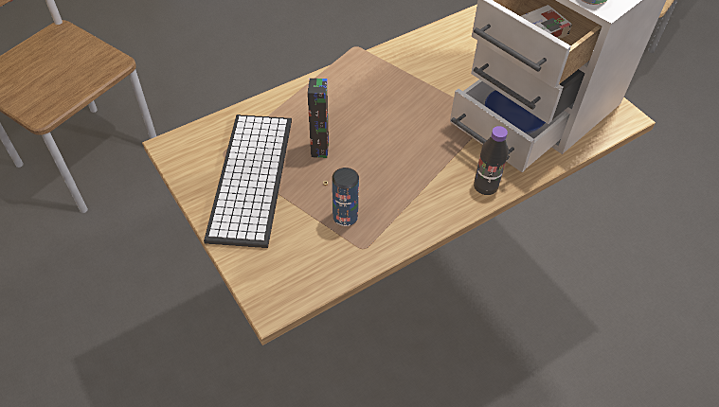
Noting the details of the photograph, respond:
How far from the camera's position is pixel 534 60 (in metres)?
1.328

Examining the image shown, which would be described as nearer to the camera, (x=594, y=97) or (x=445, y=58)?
(x=594, y=97)

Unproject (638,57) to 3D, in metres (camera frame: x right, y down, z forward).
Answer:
(0.625, -0.327, 1.538)

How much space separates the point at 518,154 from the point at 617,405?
1.119 meters

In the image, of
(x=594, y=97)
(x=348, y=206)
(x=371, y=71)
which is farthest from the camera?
(x=371, y=71)

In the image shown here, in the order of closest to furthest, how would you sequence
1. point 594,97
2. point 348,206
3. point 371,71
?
point 348,206
point 594,97
point 371,71

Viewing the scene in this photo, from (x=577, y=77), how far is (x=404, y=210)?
0.447 meters

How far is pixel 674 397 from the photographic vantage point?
7.208 feet

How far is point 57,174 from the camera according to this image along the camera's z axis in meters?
2.705

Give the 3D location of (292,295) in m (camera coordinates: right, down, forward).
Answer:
(-0.130, 0.178, 1.332)

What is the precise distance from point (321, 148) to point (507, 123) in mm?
404

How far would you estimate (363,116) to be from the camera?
1625 mm

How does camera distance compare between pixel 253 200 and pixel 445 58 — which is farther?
pixel 445 58

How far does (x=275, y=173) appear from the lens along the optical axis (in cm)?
149.2

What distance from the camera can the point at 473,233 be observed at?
2.568m

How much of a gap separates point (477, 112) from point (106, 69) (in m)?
1.482

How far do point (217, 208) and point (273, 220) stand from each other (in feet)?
0.389

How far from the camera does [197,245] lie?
251.4 centimetres

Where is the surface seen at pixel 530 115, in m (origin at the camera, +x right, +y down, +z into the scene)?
(0.396, -0.204, 1.599)

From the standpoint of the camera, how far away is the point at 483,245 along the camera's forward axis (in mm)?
2536

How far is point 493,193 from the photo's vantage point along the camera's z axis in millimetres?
1490

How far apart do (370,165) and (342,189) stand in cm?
22.0
